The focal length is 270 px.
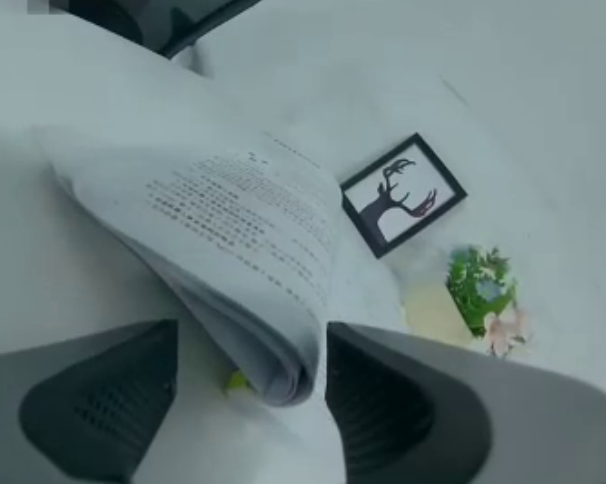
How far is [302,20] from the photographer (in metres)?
0.569

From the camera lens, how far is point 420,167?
1.649ft

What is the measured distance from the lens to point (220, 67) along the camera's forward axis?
2.228ft

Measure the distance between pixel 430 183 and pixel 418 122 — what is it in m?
0.127

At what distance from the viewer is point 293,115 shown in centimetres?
60.7

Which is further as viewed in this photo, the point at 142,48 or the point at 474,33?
the point at 474,33

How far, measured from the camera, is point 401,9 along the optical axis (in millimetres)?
480

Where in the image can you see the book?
(231, 218)

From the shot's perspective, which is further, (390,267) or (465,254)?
(390,267)

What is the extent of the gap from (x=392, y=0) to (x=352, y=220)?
20.25 inches

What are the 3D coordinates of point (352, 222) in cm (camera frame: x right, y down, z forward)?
(9.3, -3.5, 51.5)

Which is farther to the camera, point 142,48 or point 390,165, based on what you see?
point 390,165

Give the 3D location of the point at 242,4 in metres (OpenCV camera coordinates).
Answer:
(-0.091, -0.420, 0.365)

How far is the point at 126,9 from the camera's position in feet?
1.057

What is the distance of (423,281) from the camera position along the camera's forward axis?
0.507 metres

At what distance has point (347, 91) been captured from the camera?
0.553m

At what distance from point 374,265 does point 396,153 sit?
0.218 metres

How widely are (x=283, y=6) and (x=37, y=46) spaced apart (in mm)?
705
